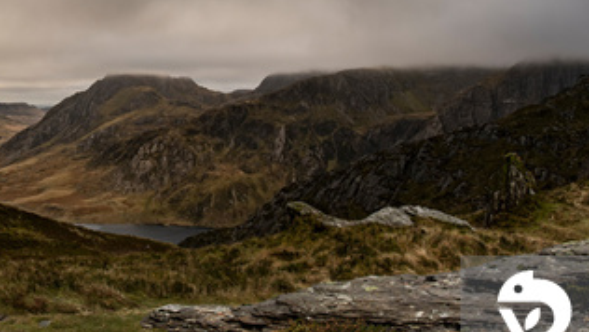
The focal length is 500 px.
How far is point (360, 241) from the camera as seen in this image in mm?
24764

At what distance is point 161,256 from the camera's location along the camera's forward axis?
2771cm

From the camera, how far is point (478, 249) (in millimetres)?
22570

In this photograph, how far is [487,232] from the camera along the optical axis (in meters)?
26.1

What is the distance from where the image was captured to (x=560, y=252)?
13.1m

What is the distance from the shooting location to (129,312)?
16.4 metres

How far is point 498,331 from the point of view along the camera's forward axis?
10020 millimetres

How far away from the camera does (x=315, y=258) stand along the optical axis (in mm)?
23563

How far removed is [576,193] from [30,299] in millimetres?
31260

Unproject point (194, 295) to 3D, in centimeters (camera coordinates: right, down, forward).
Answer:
(-412, 502, 1999)

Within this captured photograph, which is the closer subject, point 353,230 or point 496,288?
point 496,288

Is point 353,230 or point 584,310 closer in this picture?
point 584,310

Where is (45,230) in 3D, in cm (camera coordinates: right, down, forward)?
(-3550, 951, 6658)

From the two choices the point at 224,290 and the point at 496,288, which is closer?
the point at 496,288

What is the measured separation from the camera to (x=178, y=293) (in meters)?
20.2

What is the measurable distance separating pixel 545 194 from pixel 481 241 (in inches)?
567

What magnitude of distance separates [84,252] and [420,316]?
56.1 metres

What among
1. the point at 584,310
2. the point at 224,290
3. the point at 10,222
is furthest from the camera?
the point at 10,222

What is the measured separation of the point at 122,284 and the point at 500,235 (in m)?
16.0

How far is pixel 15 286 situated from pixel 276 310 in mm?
11665

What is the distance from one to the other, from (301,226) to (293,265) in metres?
5.86

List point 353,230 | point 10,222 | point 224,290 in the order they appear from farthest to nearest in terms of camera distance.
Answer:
1. point 10,222
2. point 353,230
3. point 224,290

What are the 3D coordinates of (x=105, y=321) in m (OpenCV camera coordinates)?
(-5.64, 4.58, 14.44)
